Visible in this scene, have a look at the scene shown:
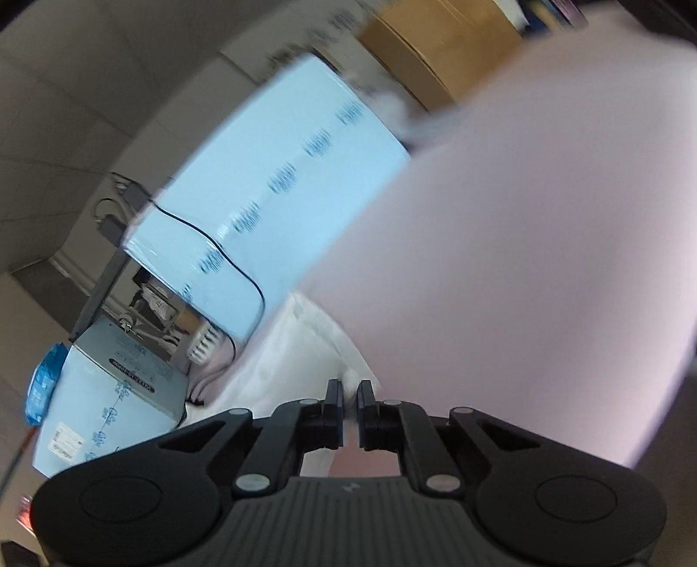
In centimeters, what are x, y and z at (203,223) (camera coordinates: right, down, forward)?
(-22.4, -13.3, 47.0)

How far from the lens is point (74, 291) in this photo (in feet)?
10.036

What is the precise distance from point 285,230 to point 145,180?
13.238 feet

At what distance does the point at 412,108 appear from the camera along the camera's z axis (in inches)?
29.38

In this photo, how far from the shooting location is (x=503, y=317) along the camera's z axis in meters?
0.202

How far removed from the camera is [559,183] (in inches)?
9.09

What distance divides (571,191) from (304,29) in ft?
15.300

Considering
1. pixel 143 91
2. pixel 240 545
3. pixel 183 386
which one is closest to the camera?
pixel 240 545

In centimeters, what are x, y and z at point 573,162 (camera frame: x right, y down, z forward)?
(21.5, -13.8, 22.9)

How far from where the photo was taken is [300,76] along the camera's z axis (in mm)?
441

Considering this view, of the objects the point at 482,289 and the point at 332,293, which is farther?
the point at 332,293

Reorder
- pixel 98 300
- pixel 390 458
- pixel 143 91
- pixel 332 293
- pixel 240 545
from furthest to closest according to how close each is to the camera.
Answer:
pixel 143 91 → pixel 98 300 → pixel 332 293 → pixel 390 458 → pixel 240 545

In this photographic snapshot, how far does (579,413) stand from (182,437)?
16.8cm

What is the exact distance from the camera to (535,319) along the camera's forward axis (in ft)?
0.594

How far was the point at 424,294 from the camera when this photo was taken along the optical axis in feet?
0.933

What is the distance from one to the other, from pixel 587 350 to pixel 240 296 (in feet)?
1.635

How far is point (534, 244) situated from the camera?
0.217 m

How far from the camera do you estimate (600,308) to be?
147 millimetres

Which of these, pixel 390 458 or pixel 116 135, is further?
pixel 116 135

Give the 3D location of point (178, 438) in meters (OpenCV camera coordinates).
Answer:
(-0.042, 0.033, 0.070)

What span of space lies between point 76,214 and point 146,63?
2089 millimetres

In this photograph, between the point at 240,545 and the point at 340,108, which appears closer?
the point at 240,545

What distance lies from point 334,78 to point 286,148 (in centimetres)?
15.9
